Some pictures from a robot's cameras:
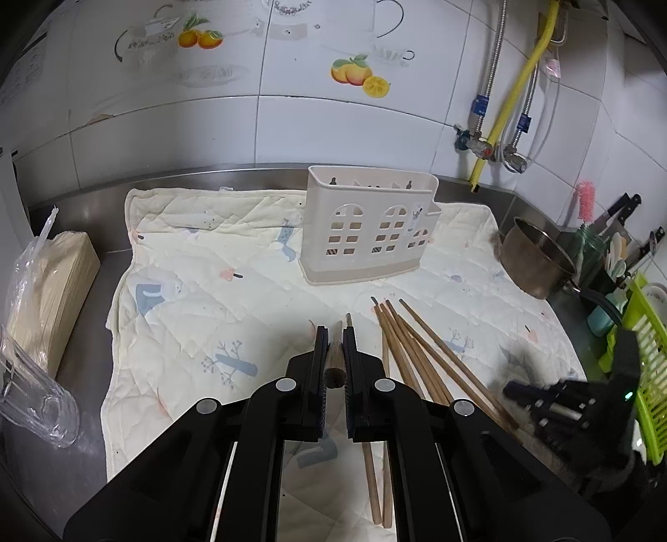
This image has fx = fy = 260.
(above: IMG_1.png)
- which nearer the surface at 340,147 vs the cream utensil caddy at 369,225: The cream utensil caddy at 369,225
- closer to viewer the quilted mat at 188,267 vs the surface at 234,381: The surface at 234,381
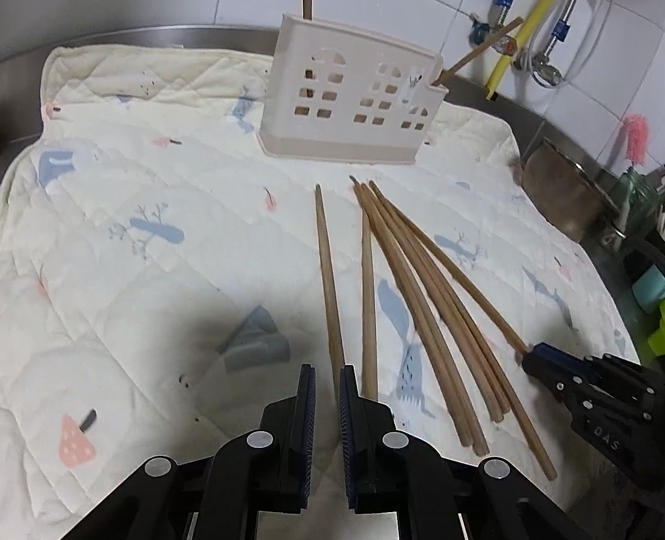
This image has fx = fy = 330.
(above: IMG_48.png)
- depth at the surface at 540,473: 158 millimeters
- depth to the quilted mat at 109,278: 175 millimeters
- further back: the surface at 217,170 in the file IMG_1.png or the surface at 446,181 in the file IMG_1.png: The surface at 446,181 in the file IMG_1.png
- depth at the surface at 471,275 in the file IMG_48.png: 275 millimeters
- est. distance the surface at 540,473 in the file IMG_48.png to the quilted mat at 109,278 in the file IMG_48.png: 313 millimeters
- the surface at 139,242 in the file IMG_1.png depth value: 308 millimeters
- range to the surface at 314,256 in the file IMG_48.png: 237 millimeters
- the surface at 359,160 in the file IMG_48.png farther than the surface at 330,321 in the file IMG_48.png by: 148 millimeters
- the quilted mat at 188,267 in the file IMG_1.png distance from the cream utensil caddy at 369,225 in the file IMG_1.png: 250 millimeters
